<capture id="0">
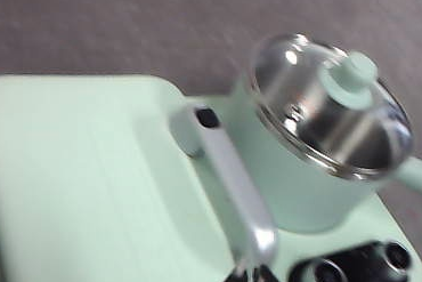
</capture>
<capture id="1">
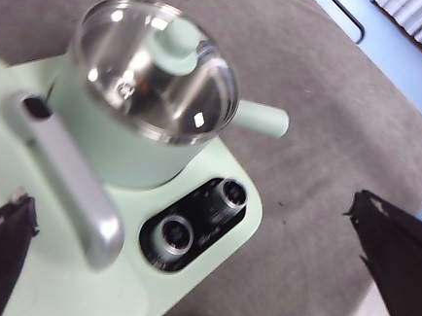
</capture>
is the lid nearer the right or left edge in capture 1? left
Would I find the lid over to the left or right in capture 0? right
